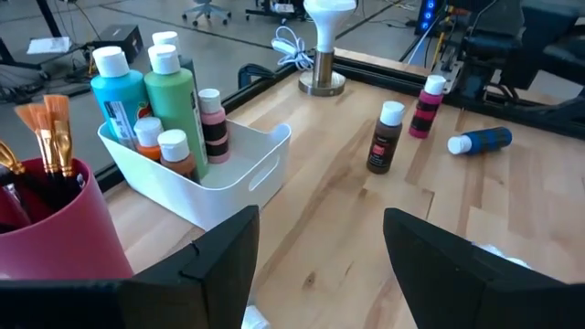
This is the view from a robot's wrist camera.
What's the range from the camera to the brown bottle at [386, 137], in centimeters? Somewhere near 37.9 cm.
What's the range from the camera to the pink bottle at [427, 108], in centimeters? Somewhere near 46.1 cm.
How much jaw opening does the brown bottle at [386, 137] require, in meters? Roughly 0.032 m.
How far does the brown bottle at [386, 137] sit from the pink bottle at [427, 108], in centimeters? They're about 13.4 cm apart.
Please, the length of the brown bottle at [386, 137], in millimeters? 101 mm end to end.
